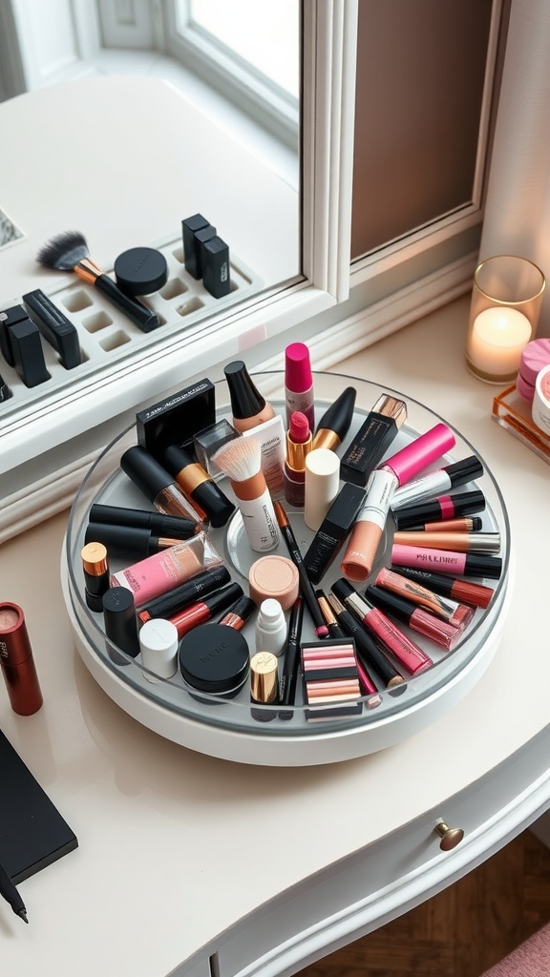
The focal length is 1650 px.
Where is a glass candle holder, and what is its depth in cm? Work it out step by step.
Position in the image: (502, 317)
Edge pixels: (488, 382), (515, 255)
Apparent size = sqrt((515 - 488)^2 + (382 - 255)^2) = 130 px
Actual size: about 10.0 cm
Distance from the camera = focal length * actual size / apparent size = 1650 * 10.0 / 130 = 126.9 cm
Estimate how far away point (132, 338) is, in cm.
116.5
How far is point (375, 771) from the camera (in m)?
1.066
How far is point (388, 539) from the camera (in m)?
1.125
